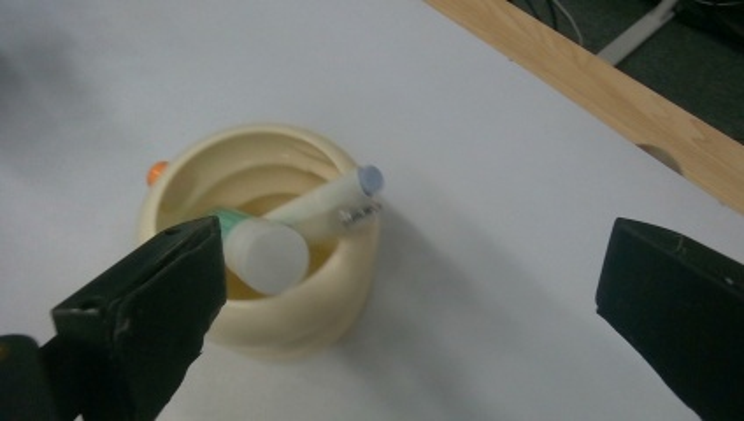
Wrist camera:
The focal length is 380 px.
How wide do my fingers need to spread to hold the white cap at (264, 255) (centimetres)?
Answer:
3.0 cm
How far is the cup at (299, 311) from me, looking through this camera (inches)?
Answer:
5.6 in
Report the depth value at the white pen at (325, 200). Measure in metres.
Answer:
0.149 m
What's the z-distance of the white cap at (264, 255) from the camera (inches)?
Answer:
5.4 in
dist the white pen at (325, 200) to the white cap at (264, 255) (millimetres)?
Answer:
31 mm
